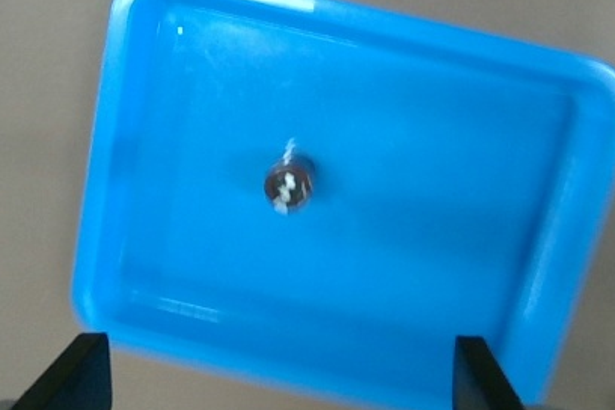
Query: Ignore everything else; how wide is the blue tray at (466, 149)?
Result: I'd say 33.5 cm.
